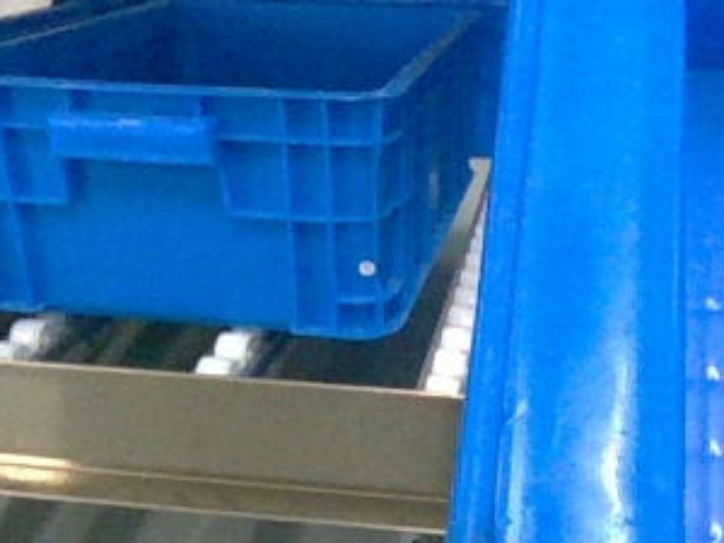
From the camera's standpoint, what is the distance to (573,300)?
0.290 feet

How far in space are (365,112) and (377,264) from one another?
10.0cm

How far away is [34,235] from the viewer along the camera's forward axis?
26.64 inches

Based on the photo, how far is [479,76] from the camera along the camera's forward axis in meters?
1.002

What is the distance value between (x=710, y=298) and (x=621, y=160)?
185mm

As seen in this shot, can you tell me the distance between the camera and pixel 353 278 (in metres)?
0.631

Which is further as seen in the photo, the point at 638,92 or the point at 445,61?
the point at 445,61

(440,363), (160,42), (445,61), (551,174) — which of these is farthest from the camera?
(160,42)

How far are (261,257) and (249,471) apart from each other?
0.140 m

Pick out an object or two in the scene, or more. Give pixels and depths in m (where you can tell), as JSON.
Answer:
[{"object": "steel rail", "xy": [44, 428]}, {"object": "smaller blue box", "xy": [199, 167], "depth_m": 0.621}]

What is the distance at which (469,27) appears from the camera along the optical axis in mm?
898

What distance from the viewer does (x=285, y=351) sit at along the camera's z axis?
27.37 inches

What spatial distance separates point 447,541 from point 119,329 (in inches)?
25.81

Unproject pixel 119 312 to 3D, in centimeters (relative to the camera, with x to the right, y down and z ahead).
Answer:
(-16.4, 2.9, 68.9)

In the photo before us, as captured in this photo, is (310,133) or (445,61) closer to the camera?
(310,133)

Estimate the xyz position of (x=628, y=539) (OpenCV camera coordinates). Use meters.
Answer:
(0.022, 0.022, 0.076)

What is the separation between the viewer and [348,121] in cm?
58.6

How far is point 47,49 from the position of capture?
2.637 ft
